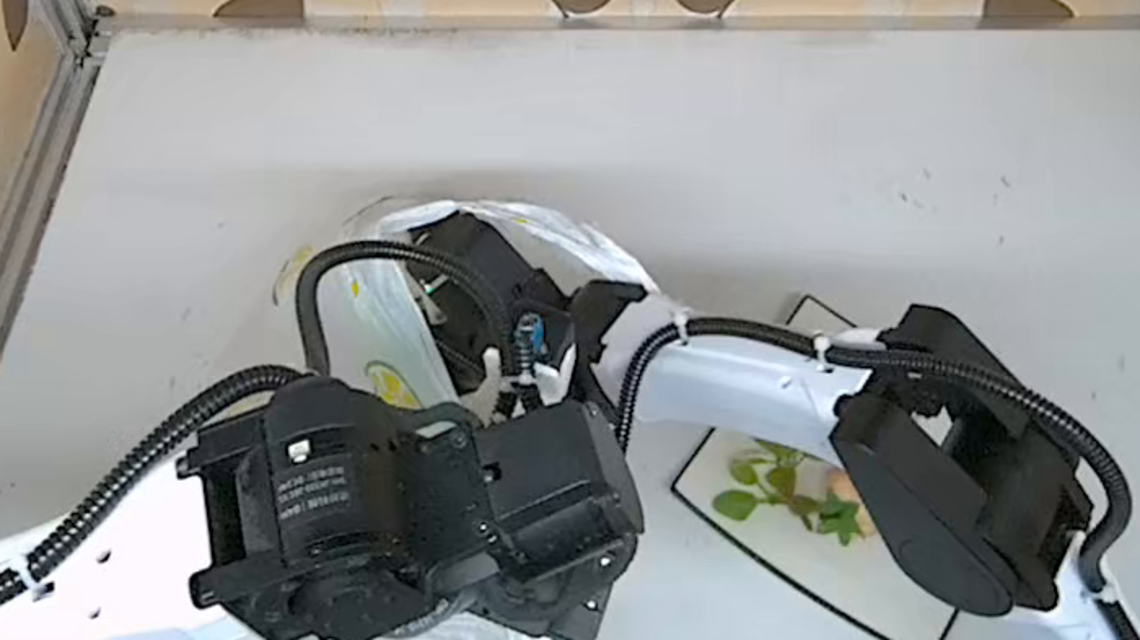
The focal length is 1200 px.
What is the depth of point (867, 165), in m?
1.213
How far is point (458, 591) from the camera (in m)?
0.468
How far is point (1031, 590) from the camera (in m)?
0.563
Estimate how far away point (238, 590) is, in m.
0.401
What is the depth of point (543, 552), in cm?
46.5
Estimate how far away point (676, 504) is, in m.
0.890
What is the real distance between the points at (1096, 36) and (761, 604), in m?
0.688
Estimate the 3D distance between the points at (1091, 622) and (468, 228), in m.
0.410
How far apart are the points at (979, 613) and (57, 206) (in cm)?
86.4
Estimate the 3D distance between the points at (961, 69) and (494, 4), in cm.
48.0
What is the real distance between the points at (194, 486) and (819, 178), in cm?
78.1
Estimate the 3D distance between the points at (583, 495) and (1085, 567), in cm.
28.3
